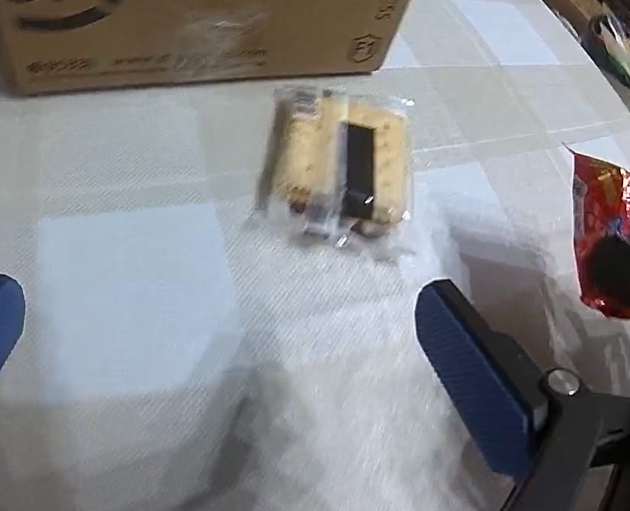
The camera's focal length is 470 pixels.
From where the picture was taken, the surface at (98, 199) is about 170 mm away.
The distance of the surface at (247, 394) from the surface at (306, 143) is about 104 mm.
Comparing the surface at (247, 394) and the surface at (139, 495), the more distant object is the surface at (247, 394).
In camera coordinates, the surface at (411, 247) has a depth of 195 mm.
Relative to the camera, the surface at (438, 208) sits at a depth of 207 mm.
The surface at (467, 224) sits 208 mm from the camera.
